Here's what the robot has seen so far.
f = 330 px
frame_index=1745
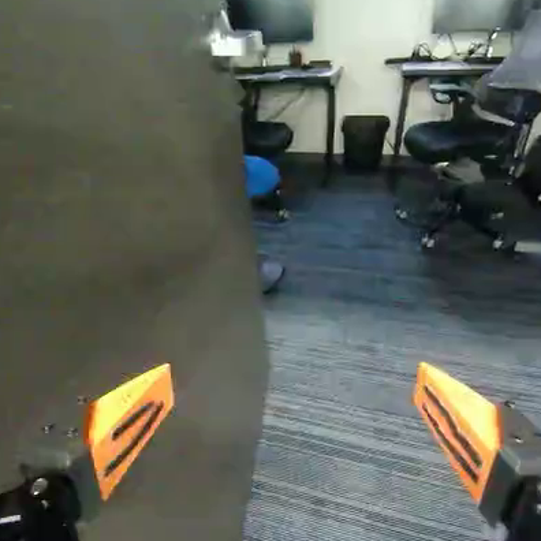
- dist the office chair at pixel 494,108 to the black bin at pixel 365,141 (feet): 3.7
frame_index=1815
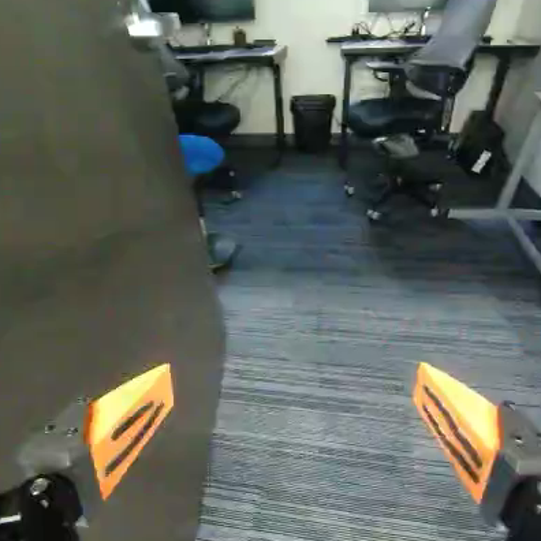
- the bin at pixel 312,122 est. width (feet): 1.0
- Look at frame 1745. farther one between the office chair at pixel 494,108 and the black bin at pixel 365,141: black bin
